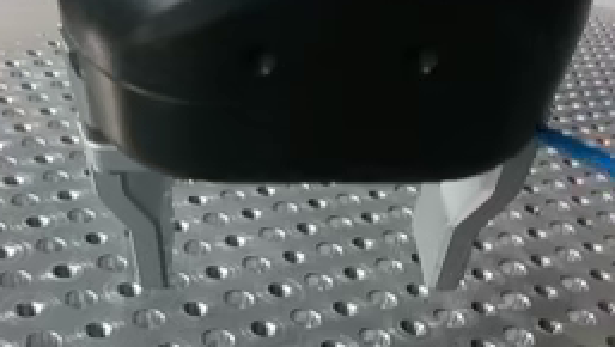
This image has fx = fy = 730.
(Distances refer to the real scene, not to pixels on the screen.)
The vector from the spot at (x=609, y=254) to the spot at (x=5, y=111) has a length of 23.9 cm.
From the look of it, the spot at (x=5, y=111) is 29.2 cm from the camera.
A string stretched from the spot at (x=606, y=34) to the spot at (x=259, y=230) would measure 46.5 cm.
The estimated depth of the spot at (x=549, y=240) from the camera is 27.5 cm.
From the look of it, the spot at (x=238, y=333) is 19.3 cm from the camera.
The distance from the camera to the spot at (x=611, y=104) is 44.3 cm.
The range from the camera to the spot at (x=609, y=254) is 27.3 cm.
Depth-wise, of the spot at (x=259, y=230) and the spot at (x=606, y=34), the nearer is the spot at (x=259, y=230).
